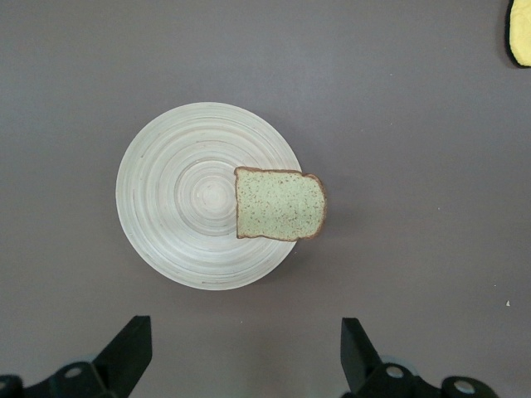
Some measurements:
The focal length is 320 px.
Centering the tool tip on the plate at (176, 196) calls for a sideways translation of fourteen centimetres left.
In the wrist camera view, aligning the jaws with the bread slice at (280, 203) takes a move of three centimetres right and three centimetres up.
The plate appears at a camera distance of fifty-three centimetres.
